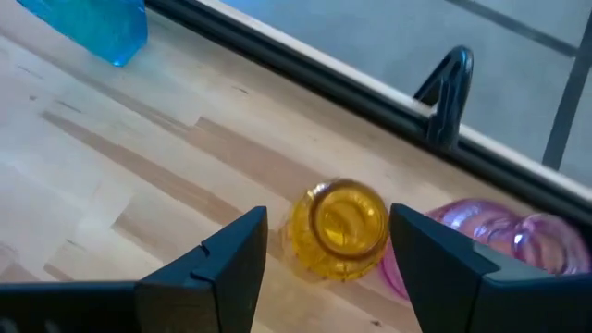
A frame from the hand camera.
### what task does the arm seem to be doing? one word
Grasping

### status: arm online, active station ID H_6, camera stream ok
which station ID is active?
H_6

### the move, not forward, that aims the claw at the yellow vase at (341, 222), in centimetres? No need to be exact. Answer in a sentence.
Getting the TCP in line with the yellow vase at (341, 222) takes 1 centimeter to the right and 2 centimeters down.

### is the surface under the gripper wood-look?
Yes, it is

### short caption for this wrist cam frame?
Gripper over colorful translucent items

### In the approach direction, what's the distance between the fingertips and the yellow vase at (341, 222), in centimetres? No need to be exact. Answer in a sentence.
In the gripper's forward direction, the gap from the tips to the yellow vase at (341, 222) measures 3 centimeters.

